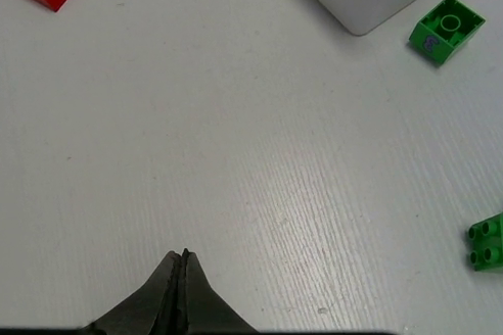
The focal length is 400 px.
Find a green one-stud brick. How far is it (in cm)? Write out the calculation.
Position in the image: (451, 22)
Opposite edges: (429, 13), (461, 45)
Apparent size = √((461 - 429)² + (45 - 13)²) = 45 px
True size ≈ 3.2 cm
Depth = focal length · true size / apparent size = 400 · 3.2 / 45 = 28.4 cm
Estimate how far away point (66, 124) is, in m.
0.32
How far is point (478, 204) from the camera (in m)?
0.27
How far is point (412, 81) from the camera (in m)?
0.29
